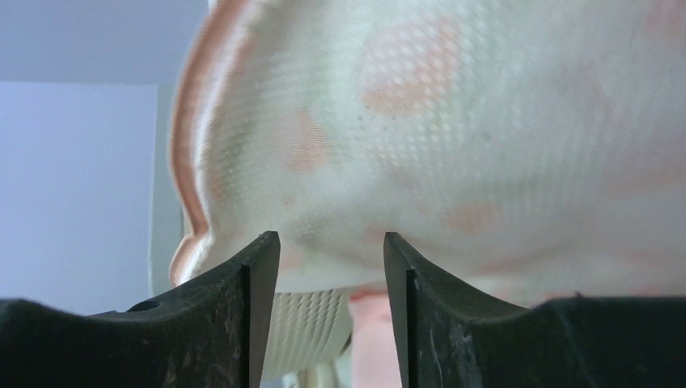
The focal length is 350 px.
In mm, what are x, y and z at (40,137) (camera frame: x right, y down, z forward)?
(-594, -114, 673)

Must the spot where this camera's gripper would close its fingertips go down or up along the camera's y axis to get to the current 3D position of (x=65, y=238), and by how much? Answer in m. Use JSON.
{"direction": "down", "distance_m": 0.060}

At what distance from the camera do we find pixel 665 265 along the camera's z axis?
0.441ft

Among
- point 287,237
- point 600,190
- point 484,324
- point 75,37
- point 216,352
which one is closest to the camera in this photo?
point 484,324

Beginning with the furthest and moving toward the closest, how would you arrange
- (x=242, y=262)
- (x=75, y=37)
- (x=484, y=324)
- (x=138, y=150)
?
(x=138, y=150) → (x=75, y=37) → (x=242, y=262) → (x=484, y=324)

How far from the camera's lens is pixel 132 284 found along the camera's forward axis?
661 mm

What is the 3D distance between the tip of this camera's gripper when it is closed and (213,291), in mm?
70

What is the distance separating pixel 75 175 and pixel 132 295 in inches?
10.25

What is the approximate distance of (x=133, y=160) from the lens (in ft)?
2.375

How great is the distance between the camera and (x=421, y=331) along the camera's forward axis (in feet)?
0.261

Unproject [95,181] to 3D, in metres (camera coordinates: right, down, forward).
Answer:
(-0.495, -0.030, 0.688)

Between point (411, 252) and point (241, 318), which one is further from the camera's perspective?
point (411, 252)

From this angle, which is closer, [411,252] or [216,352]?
[216,352]

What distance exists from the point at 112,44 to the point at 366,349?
71.4 centimetres

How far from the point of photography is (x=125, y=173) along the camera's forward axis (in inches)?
28.02

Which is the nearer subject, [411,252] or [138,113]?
[411,252]

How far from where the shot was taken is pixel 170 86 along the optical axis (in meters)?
0.796

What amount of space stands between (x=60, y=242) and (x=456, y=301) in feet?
2.591

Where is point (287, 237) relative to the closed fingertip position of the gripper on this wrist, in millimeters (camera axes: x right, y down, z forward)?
(-23, 3, 33)

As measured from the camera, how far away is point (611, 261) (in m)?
0.149

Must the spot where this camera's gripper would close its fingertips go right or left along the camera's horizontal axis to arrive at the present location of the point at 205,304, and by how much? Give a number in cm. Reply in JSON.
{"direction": "left", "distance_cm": 2.4}

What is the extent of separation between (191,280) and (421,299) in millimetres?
59

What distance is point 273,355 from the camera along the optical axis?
360 millimetres

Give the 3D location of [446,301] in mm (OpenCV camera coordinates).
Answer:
(22, 23, 76)

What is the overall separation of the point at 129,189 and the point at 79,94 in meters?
0.229

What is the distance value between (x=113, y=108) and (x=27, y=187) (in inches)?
8.62

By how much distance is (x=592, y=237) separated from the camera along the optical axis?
0.150 metres
